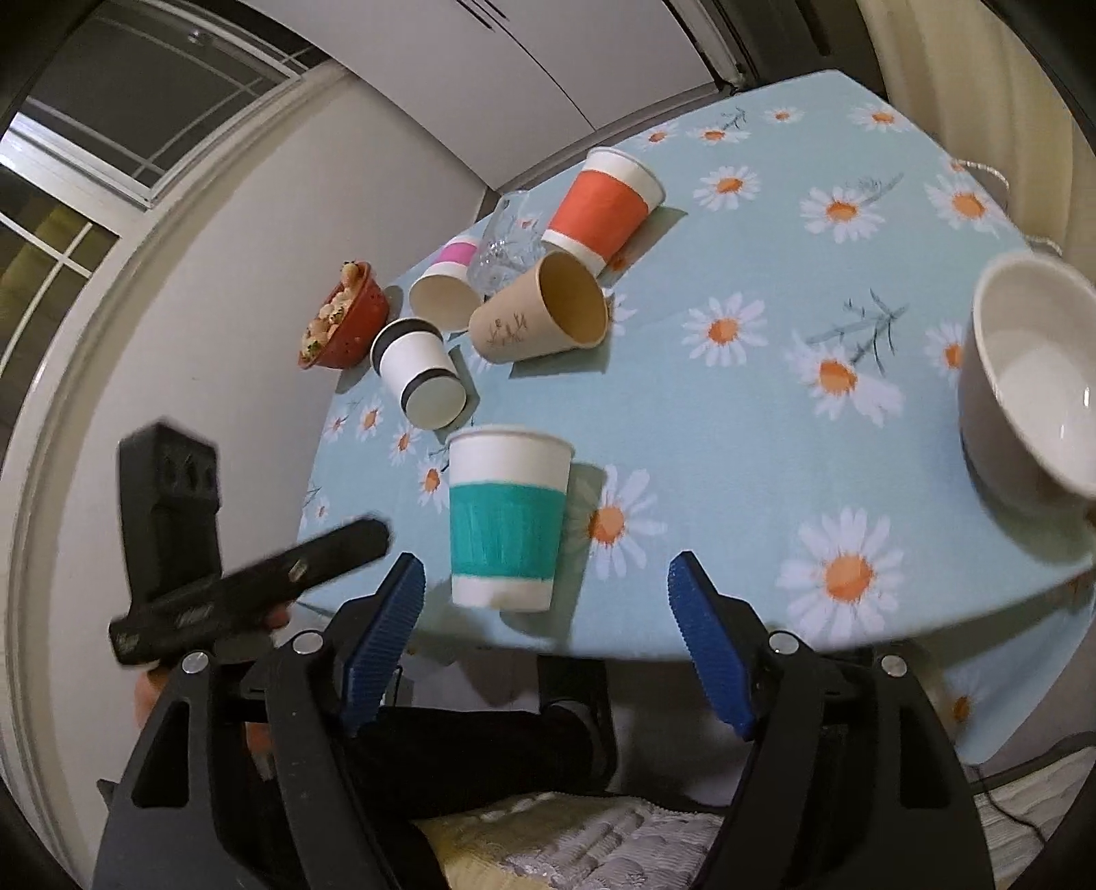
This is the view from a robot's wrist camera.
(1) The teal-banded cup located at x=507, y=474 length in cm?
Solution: ~9.2 cm
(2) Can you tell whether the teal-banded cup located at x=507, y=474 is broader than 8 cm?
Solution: no
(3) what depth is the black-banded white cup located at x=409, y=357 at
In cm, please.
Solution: ~33.7 cm
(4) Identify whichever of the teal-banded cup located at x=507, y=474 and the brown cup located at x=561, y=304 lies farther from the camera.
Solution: the brown cup
